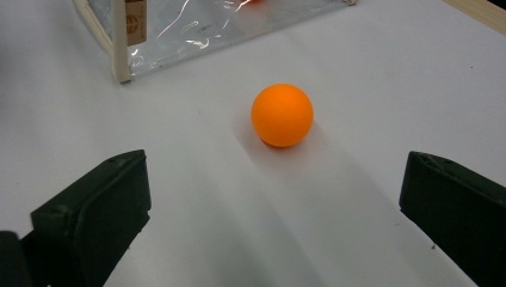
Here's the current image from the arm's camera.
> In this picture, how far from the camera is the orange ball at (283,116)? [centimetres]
roughly 15.3 centimetres
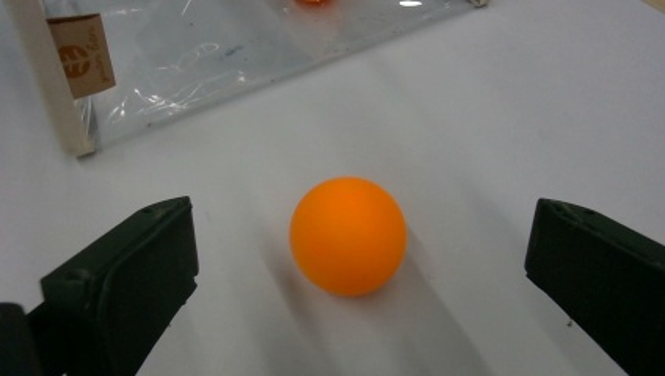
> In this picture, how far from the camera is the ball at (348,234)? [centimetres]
roughly 10.2 centimetres
